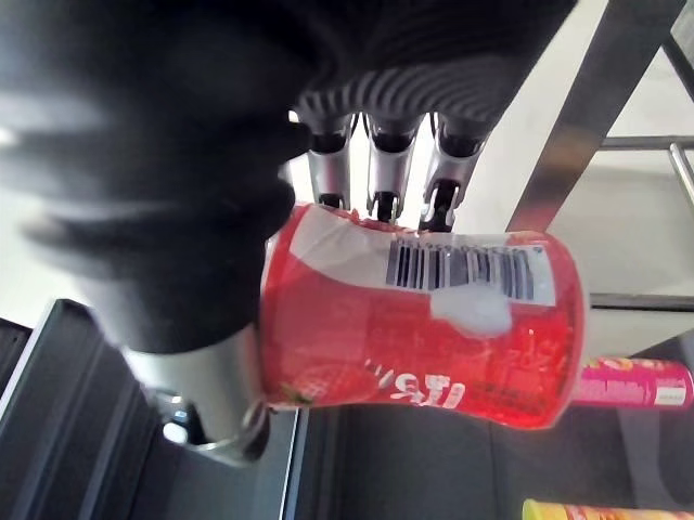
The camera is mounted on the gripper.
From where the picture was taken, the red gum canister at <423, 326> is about nine centimetres away.
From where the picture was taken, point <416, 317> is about nine centimetres away.
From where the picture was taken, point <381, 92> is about seven centimetres away.
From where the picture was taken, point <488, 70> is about seven centimetres away.
